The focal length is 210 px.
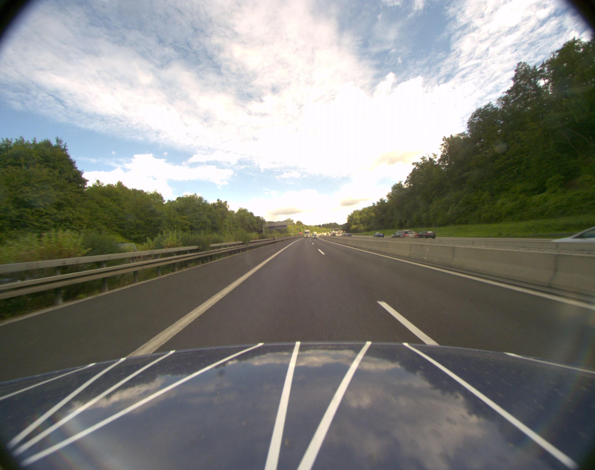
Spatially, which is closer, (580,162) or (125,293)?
(125,293)

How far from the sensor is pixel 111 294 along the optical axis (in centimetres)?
727

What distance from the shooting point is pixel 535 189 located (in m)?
47.2

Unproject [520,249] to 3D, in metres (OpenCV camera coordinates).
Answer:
(8.89, 0.49, 8.35)

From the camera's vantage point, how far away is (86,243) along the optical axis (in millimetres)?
7813

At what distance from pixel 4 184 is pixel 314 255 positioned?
3453 centimetres

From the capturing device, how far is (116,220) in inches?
1384

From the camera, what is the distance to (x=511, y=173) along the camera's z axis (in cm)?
5279

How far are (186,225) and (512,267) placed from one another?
5313 centimetres

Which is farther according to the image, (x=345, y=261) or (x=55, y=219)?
(x=55, y=219)

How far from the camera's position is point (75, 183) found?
97.0 ft

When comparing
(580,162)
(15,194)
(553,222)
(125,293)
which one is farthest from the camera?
(580,162)

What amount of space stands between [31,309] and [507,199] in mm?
66637

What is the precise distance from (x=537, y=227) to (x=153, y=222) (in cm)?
6228

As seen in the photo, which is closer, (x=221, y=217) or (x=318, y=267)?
(x=318, y=267)

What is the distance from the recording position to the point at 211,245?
15.5 m

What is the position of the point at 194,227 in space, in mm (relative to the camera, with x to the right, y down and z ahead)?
(-25407, -2518, 51011)

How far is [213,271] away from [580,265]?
40.2 feet

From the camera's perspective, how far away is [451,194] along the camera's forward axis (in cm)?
6651

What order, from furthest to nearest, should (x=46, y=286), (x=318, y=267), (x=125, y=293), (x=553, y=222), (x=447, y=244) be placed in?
(x=553, y=222), (x=447, y=244), (x=318, y=267), (x=125, y=293), (x=46, y=286)

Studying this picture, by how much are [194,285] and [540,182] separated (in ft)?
218

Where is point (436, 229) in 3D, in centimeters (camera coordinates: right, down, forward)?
(3685, -219, 5603)

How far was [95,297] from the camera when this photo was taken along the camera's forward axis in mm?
6172
